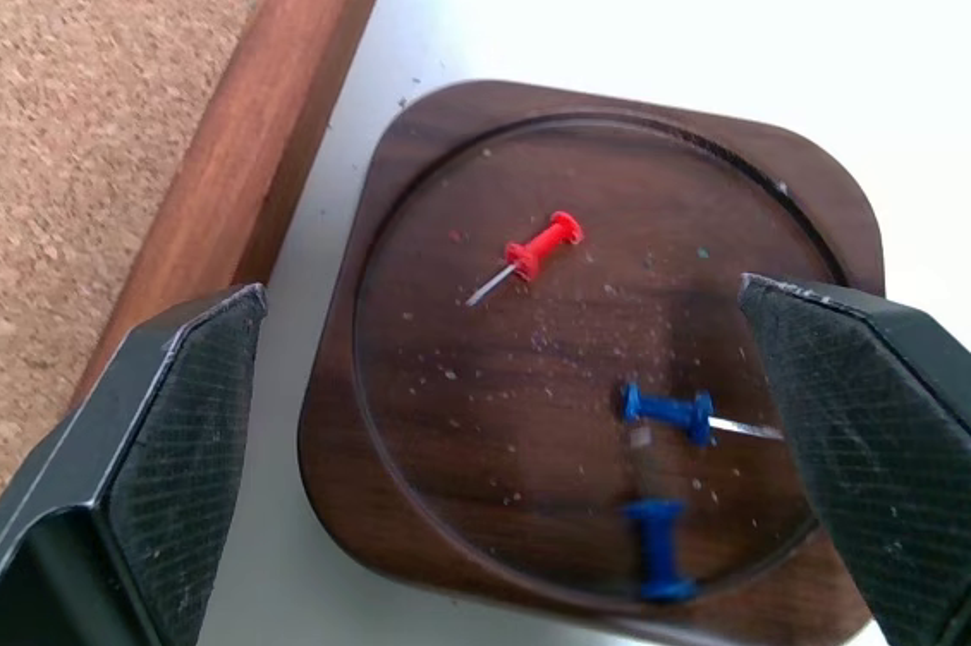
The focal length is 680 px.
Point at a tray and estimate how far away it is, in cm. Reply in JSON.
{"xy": [403, 167], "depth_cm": 12.4}
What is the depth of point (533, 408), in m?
0.108
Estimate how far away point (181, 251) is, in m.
0.115
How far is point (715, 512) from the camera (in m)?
0.102
